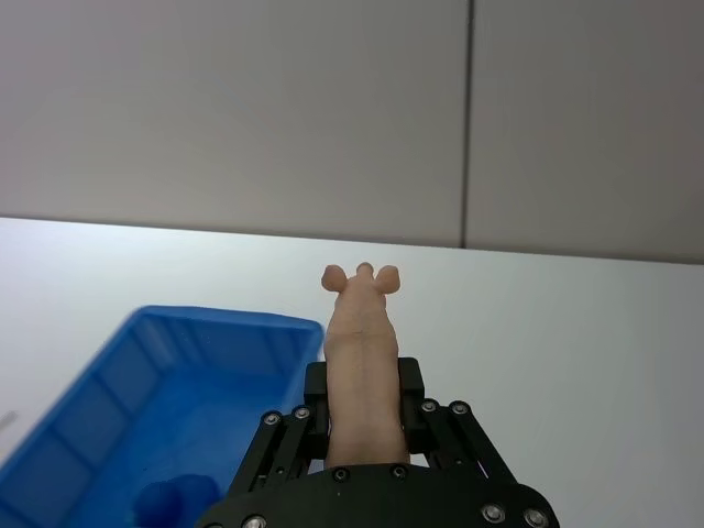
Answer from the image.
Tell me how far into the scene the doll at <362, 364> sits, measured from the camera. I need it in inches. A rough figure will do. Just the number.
6
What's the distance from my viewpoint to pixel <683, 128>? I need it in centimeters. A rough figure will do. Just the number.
36
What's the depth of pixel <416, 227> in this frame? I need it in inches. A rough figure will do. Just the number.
20
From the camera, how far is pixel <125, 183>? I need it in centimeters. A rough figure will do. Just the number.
60
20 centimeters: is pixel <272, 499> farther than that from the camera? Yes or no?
No.
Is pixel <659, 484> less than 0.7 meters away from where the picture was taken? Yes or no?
Yes.
